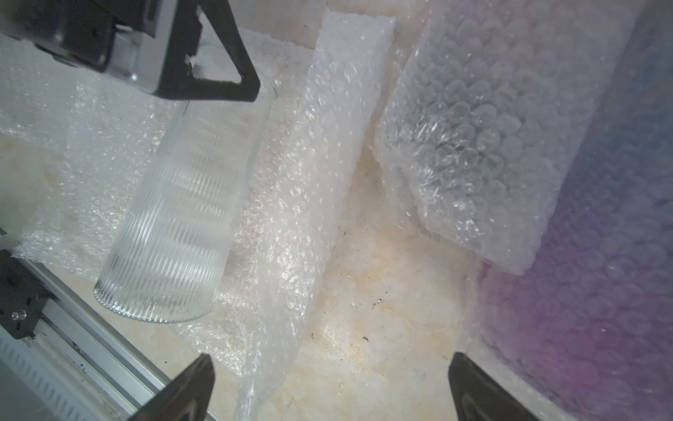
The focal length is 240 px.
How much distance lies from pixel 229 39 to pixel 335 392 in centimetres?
27.3

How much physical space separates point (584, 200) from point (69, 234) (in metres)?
0.481

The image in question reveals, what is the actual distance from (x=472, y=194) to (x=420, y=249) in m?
0.103

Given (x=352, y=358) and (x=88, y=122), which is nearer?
(x=352, y=358)

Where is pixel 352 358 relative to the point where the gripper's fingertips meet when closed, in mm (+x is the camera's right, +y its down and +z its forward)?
(18, 73, 129)

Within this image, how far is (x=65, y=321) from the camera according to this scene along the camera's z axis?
0.943ft

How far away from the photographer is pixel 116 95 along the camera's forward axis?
0.872ft

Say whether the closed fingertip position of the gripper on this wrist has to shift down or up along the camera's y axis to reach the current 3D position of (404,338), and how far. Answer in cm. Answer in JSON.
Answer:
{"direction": "down", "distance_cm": 5.0}

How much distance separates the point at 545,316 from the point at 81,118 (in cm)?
46.0

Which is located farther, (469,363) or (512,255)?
(512,255)

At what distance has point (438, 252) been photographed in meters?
0.207

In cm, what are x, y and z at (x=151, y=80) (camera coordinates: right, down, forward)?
(-7.8, -5.6, 10.2)

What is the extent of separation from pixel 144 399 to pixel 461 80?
405 mm

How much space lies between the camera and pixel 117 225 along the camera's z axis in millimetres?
271

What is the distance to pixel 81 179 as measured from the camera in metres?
0.279

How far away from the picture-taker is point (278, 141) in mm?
231

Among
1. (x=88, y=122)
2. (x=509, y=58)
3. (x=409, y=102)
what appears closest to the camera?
(x=509, y=58)

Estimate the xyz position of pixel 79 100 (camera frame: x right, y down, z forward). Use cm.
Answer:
(-29.5, -13.0, 27.5)

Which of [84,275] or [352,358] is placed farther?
[84,275]

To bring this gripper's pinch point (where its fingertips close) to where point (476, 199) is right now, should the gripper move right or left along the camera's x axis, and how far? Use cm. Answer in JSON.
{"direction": "right", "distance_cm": 6.9}

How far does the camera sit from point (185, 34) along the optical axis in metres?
0.104

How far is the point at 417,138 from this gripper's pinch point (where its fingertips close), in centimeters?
10.5

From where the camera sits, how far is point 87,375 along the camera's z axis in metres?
0.281

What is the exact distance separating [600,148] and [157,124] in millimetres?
366

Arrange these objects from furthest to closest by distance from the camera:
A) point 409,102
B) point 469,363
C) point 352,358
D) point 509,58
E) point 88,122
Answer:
point 88,122
point 352,358
point 409,102
point 509,58
point 469,363

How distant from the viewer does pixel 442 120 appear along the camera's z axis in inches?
4.66

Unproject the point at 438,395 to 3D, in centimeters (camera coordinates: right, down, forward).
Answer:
(9.4, 14.6, 21.0)
